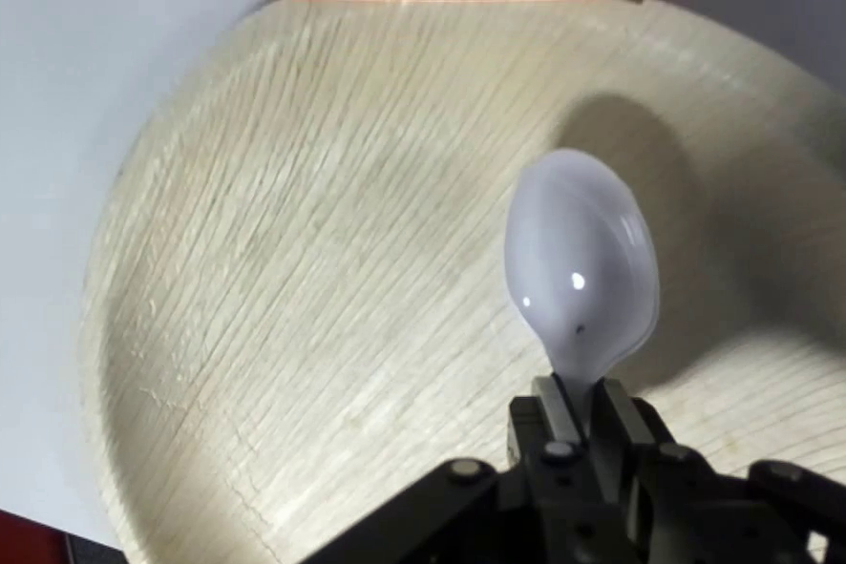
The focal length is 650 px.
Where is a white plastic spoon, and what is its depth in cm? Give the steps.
Location: (581, 252)
Opposite edges: (525, 168), (634, 351)
Size in pixels = √((634 - 525)² + (351 - 168)²) = 213 px
Actual size ≈ 5.3 cm
Depth = focal length · actual size / size in pixels = 650 · 5.3 / 213 = 16.2 cm
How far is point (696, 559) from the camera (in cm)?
9.8
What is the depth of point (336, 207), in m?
0.183
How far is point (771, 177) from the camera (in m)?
0.146
